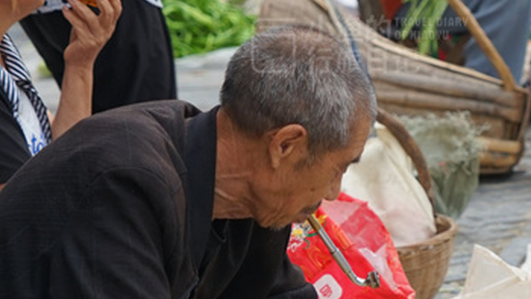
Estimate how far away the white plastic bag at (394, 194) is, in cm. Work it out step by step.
Opposite edges: (360, 158), (435, 233)
Real size ≈ 28.6 cm
Size in the image = √((435 − 360)² + (233 − 158)²) = 106 px
Focal length ≈ 4000 px
Depth = focal length × real size / size in the image = 4000 × 28.6 / 106 = 1079.2 cm
